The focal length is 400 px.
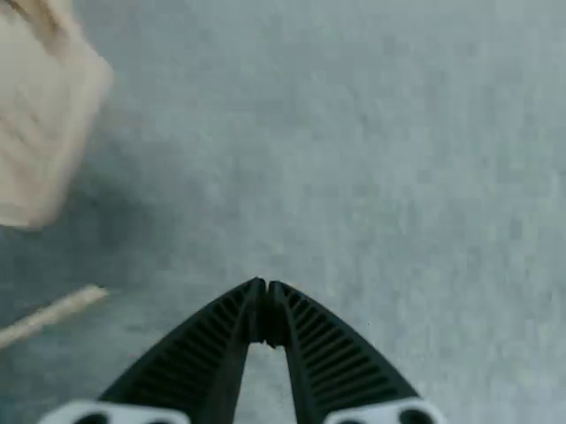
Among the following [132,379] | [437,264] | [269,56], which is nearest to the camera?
[132,379]

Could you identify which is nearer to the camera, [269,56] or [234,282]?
[234,282]

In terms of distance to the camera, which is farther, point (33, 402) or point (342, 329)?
point (33, 402)

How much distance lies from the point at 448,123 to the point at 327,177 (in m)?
0.111

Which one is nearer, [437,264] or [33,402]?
[33,402]

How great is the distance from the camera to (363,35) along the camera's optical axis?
342 millimetres

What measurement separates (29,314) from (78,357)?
4.1 cm

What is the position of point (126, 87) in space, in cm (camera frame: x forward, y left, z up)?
(30.5, 12.7, 9.5)

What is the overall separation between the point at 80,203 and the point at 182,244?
0.075 metres

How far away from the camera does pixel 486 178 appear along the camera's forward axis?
0.999 feet

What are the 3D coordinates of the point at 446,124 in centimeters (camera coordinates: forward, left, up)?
(31.8, -12.2, 7.1)

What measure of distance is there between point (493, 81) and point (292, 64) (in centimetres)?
17.0

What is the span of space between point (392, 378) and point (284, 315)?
33 millimetres

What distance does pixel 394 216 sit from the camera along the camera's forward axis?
0.289 metres

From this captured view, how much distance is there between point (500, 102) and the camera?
33.0 centimetres

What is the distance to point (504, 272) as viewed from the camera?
11.05 inches

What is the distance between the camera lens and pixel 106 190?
0.905 ft

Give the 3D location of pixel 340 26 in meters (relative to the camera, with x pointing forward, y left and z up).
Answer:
(0.343, -0.041, 0.159)

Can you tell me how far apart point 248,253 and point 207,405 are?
0.193 metres

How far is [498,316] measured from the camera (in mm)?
271

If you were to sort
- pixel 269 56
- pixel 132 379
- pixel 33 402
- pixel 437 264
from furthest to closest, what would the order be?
pixel 269 56 → pixel 437 264 → pixel 33 402 → pixel 132 379

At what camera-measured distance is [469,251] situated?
284 mm

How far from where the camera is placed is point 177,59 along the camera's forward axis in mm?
317
